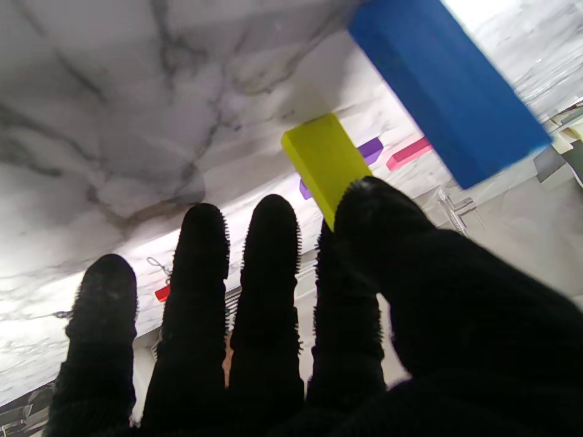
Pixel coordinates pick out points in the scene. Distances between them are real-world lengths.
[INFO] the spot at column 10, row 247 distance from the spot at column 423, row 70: 107 mm.
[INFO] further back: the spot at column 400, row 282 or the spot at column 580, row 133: The spot at column 580, row 133.
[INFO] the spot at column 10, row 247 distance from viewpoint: 79 mm.
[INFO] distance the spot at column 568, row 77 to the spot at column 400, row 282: 359 mm.
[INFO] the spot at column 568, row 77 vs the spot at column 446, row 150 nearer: The spot at column 446, row 150.
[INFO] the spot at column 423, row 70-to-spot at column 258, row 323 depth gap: 40 mm.
